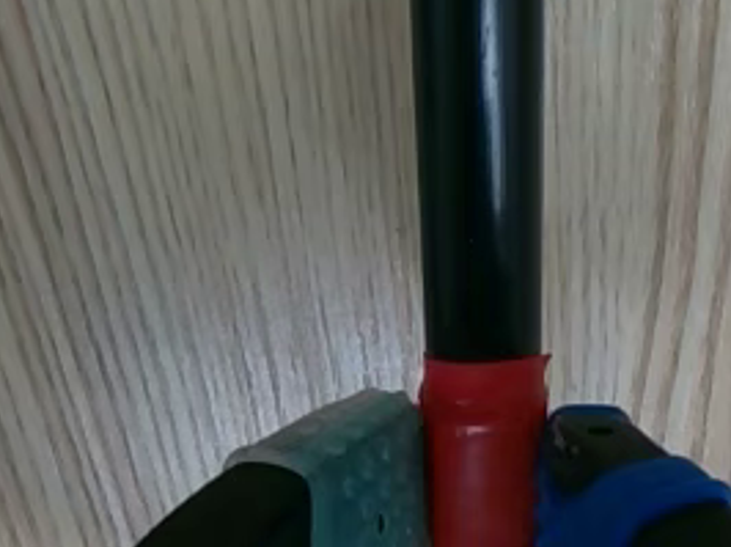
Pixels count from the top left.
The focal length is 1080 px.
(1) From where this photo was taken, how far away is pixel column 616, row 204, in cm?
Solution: 12.4 centimetres or so.
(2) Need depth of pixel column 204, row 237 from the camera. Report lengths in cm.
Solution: Estimated at 13.6 centimetres.
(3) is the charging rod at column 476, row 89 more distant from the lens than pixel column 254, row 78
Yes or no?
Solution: no
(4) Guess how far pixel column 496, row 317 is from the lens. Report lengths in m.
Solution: Approximately 0.105 metres.
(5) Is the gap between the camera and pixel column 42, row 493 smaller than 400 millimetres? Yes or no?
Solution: yes
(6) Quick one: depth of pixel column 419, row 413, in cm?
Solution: About 11.3 centimetres.
